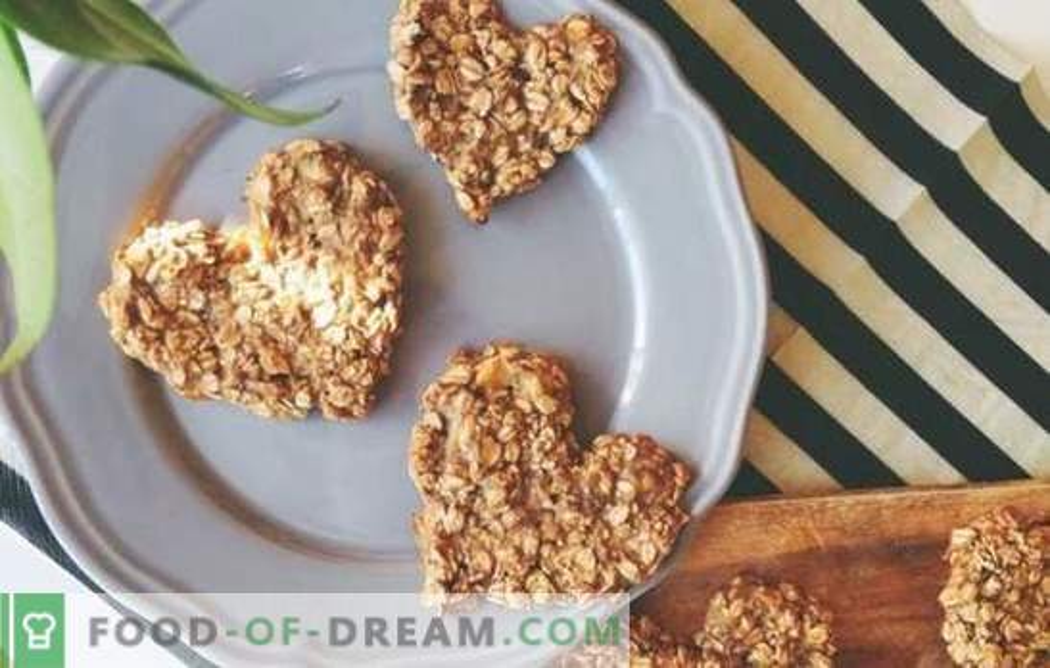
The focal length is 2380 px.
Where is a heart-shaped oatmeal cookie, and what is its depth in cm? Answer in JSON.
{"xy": [273, 290], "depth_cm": 66.2}
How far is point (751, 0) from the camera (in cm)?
69.2
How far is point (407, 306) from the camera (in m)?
0.674
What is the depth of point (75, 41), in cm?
45.1
